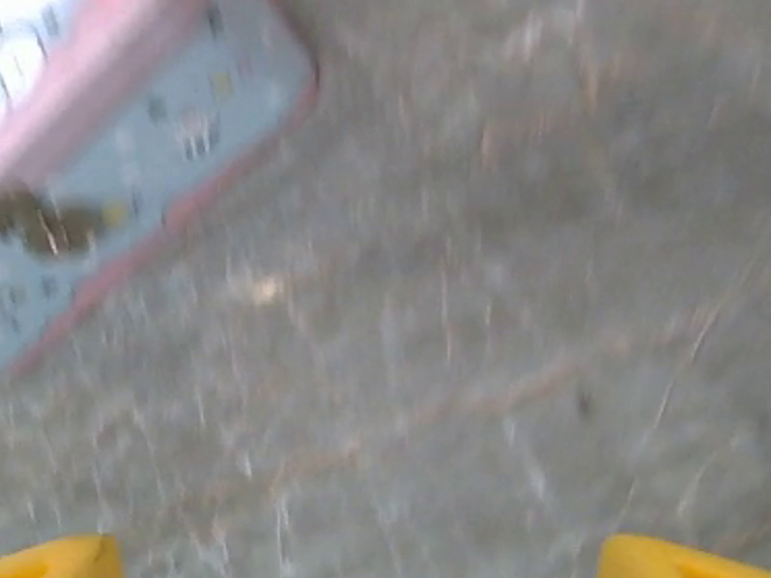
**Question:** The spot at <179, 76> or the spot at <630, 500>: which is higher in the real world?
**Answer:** The spot at <179, 76>

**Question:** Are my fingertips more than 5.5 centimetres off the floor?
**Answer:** Yes

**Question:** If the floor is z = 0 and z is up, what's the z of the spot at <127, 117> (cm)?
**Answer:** About 5.4 centimetres

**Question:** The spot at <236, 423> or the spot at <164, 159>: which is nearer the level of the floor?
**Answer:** The spot at <236, 423>

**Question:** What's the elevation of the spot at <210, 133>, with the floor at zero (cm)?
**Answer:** About 2.6 centimetres

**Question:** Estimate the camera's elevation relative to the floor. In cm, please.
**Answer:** About 20.5 centimetres

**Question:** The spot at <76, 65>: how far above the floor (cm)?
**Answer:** About 7.5 centimetres

